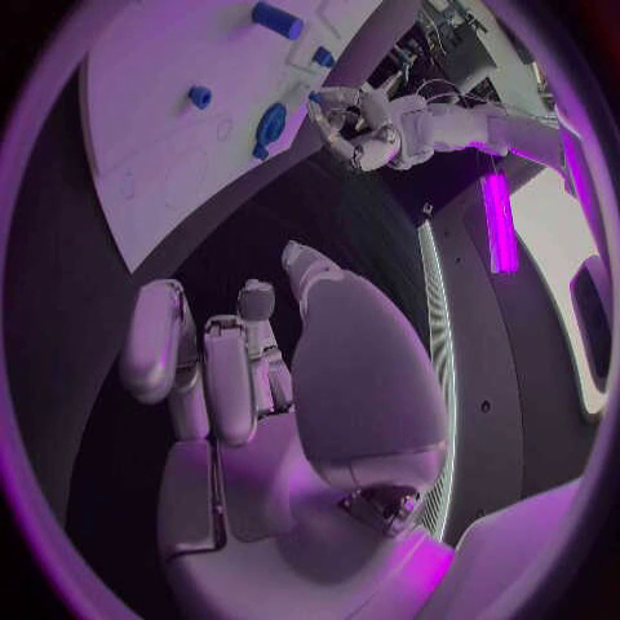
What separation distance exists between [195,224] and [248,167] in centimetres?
12.1

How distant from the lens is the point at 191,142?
0.384ft

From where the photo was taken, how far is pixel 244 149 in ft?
0.689

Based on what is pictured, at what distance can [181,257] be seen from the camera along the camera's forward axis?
254 mm

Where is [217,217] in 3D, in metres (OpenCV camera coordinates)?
(-0.174, -0.143, 0.297)

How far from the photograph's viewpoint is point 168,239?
0.200 m

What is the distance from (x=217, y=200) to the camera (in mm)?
267

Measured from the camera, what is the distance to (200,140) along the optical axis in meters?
0.126

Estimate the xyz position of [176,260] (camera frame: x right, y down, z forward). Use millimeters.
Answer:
(-221, -66, 243)

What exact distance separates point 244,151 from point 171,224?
14.0 cm

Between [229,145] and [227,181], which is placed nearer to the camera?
[229,145]

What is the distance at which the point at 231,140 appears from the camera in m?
0.170

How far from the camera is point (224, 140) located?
158 mm

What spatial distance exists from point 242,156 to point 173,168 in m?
0.132

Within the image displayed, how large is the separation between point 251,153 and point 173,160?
158 millimetres

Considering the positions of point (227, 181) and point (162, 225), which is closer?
point (162, 225)

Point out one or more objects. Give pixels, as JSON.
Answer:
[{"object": "board", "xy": [144, 144]}]
